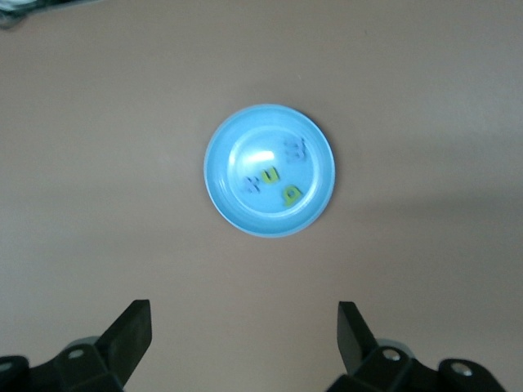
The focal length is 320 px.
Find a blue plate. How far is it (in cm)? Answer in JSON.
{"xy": [270, 165], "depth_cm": 50.0}
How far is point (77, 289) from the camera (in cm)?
60.6
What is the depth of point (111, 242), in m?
0.576
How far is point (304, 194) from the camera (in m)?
0.497
